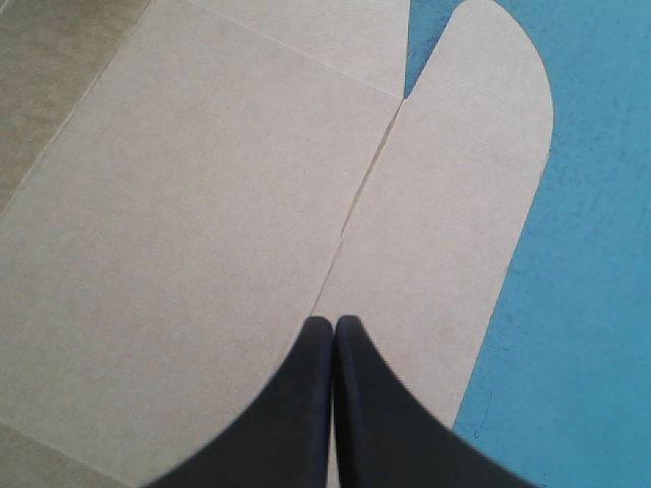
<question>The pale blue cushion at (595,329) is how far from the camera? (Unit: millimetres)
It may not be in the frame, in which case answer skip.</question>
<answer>skip</answer>
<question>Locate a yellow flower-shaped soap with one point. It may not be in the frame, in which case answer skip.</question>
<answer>skip</answer>
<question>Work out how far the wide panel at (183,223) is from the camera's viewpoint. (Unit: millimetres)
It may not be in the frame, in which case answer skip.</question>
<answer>Along the camera's viewing axis, the wide panel at (183,223) is 304 millimeters out.</answer>
